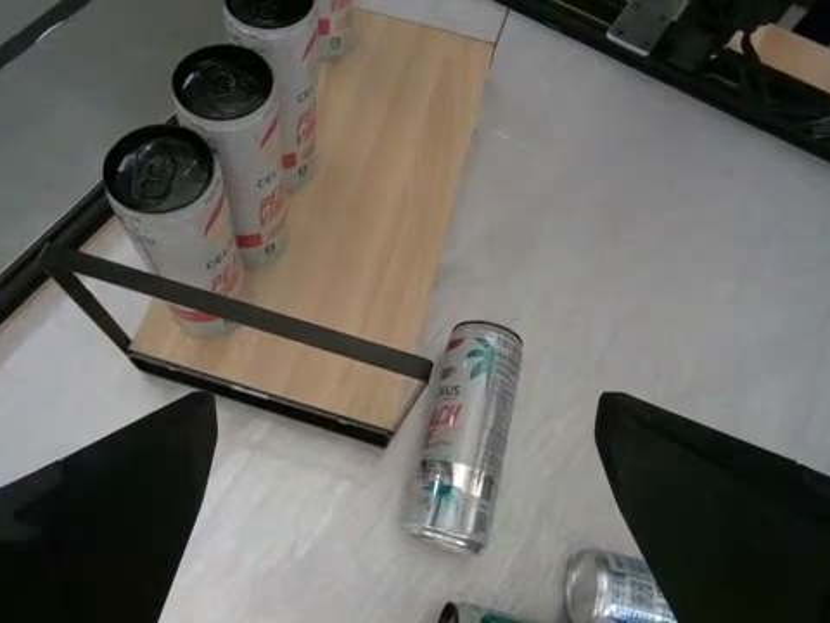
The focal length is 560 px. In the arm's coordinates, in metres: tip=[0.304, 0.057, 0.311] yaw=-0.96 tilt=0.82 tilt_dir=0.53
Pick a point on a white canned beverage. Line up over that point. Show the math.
White canned beverage: pixel (163, 175)
Spot straight below the gripper: (328, 547)
Offset right in the picture ~ -0.094 m
Offset up in the picture ~ 0.154 m
Picture right, in the arm's axes = (cos(yaw), sin(yaw)) = (cos(-0.96), sin(-0.96)) = (0.574, -0.819)
Picture up, in the arm's axes = (-sin(yaw), cos(yaw)) = (0.819, 0.574)
Move = offset right * picture right + offset up * picture up = -0.094 * (0.574, -0.819) + 0.154 * (0.819, 0.574) = (0.072, 0.165) m
Target = tip + move = (0.304, 0.057) + (0.072, 0.165) = (0.376, 0.222) m
Length of the move = sqrt(0.072**2 + 0.165**2) = 0.180 m
Lined up already (within 0.02 m)? 0.180 >= 0.02, so no
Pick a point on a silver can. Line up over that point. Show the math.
Silver can: pixel (612, 594)
Spot straight below the gripper: (328, 547)
Offset right in the picture ~ 0.177 m
Offset up in the picture ~ -0.031 m
Picture right, in the arm's axes = (cos(yaw), sin(yaw)) = (cos(-0.96), sin(-0.96)) = (0.574, -0.819)
Picture up, in the arm's axes = (-sin(yaw), cos(yaw)) = (0.819, 0.574)
Move = offset right * picture right + offset up * picture up = 0.177 * (0.574, -0.819) + (-0.031) * (0.819, 0.574) = (0.076, -0.163) m
Target = tip + move = (0.304, 0.057) + (0.076, -0.163) = (0.380, -0.106) m
Length of the move = sqrt(0.076**2 + (-0.163)**2) = 0.180 m
Lined up already (within 0.02 m)? 0.180 >= 0.02, so no
